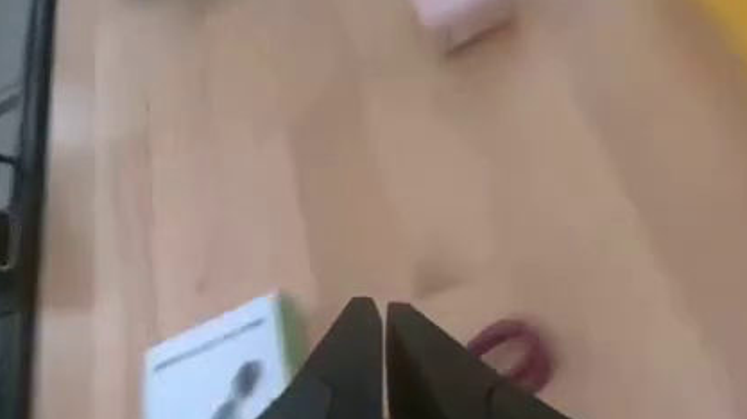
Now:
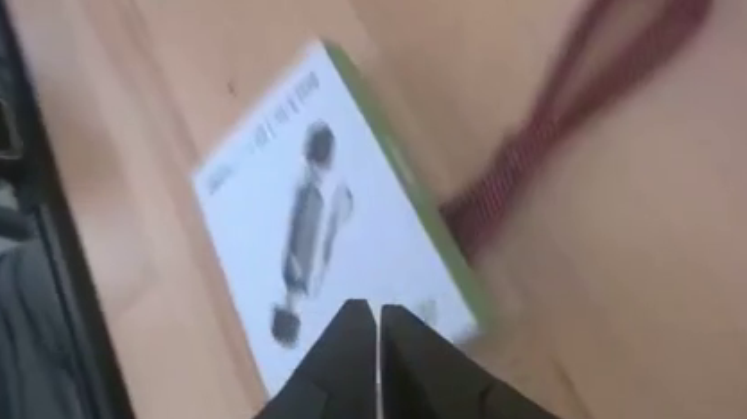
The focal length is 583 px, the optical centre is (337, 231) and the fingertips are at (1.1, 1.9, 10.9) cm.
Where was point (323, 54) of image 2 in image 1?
[274, 306]
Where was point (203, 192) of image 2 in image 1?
[149, 366]
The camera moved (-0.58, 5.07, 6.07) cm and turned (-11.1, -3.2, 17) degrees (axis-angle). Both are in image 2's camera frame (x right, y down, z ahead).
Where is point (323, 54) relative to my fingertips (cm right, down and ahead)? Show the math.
Same point in image 1: (274, 306)
Lens distortion: small
With the camera's turn undone = (274, 306) rotated by (11.1, 3.2, -17) degrees = (315, 204)
Disparity in y = 204 - 54 = 150 px
Pixels from centre = 204 - 231 = -27 px
Depth = (focal length * move down - pixels from centre * move ahead) / disparity = (583 * 5.07 - (-27) * 6.07) / 150 = (2955.81 - (-163.89)) / 150 = 3119.7 / 150 = 20.8 cm
Right of the camera = (x - centre x) * depth / focal length = (323 - 337) * 20.8 / 583 = -0.5 cm
Down from the camera = (y - centre y) * depth / focal length = (54 - 231) * 20.8 / 583 = -6.3 cm
From the fingertips = (right, down, depth) - fingertips = (-0.5, -6.3, 20.8) - (1.1, 1.9, 10.9) = (-1.6, -8.2, 9.9) cm
Between the fingers? no
